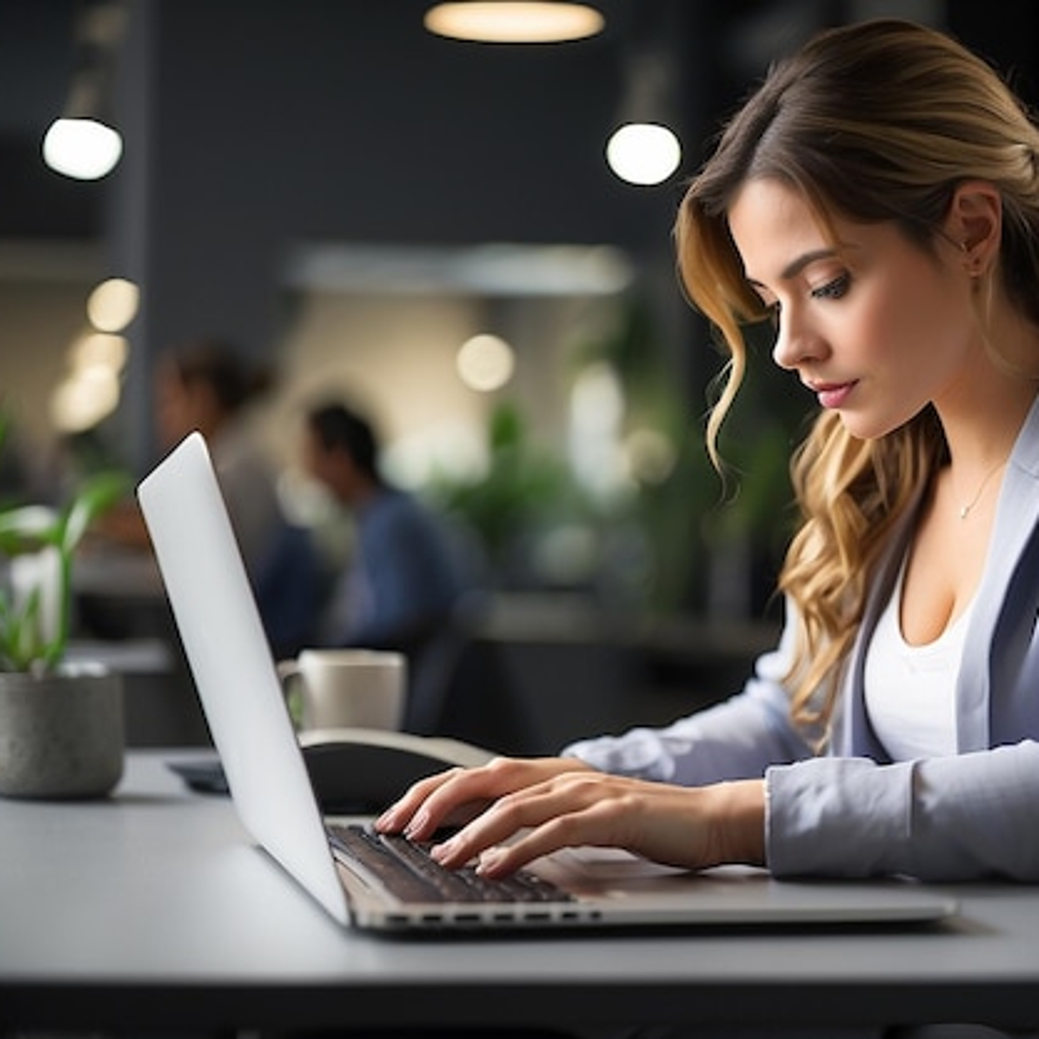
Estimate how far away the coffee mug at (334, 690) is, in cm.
218.9
